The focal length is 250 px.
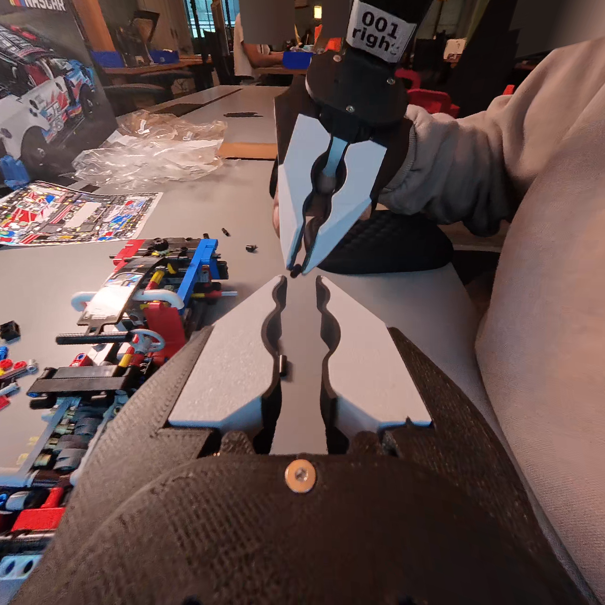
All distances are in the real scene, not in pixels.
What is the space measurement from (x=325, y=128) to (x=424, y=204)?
18.1cm

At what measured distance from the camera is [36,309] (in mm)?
255

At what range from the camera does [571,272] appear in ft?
0.507

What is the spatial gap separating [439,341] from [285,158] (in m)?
0.199

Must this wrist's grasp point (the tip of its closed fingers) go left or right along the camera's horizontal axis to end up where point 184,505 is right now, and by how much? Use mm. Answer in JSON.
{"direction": "left", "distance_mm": 21}

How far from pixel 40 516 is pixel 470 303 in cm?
34.9

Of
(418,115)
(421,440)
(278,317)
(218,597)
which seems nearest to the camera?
(218,597)

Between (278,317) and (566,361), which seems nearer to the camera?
(278,317)

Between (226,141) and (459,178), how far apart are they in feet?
1.686

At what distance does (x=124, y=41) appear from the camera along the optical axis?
7.240ft

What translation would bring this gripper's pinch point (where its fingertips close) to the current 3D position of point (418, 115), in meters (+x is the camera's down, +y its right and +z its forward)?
(-0.174, 0.117, 0.104)

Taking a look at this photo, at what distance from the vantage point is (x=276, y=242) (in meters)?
0.347

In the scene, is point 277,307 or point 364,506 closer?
point 364,506

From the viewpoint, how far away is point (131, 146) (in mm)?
437

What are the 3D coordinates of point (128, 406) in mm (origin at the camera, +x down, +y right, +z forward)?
(27, -46, 67)

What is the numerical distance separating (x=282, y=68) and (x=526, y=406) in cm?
291.9

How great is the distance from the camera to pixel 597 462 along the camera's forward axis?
125 millimetres

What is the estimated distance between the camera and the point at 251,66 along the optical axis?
234.9 cm

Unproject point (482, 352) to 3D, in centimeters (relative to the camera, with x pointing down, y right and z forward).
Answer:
(4.0, 14.3, 20.2)

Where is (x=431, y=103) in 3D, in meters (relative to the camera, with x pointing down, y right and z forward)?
(-0.661, 0.429, 0.845)

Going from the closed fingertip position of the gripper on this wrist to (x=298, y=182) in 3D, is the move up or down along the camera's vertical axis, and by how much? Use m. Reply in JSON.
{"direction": "up", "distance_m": 0.059}

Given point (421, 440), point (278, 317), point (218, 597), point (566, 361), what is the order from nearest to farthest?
1. point (218, 597)
2. point (421, 440)
3. point (278, 317)
4. point (566, 361)

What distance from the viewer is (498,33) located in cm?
86.3

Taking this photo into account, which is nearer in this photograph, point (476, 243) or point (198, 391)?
point (198, 391)

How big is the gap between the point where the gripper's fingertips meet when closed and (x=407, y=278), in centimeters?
18.9

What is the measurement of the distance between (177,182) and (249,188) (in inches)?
5.76

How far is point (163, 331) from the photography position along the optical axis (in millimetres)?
196
